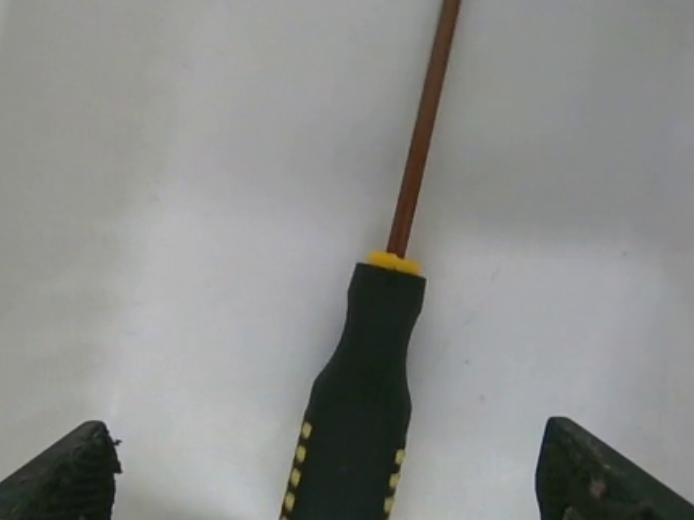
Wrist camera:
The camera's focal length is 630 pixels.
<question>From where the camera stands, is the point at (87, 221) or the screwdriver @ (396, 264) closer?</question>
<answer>screwdriver @ (396, 264)</answer>
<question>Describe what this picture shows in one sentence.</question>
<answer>A screwdriver with a black and yellow handle and a reddish-brown shaft lies on a whitish surface, with two dark gripper fingertips at the lower corners.</answer>
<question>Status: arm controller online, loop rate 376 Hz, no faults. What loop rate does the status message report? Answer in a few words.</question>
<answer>376 Hz</answer>
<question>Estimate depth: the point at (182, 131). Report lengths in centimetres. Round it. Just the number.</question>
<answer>17</answer>
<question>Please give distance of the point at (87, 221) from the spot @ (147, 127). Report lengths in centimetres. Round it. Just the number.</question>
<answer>3</answer>
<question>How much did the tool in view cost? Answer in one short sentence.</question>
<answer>I can't tell its price from the photo.</answer>
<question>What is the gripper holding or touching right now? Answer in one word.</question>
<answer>Nothing</answer>
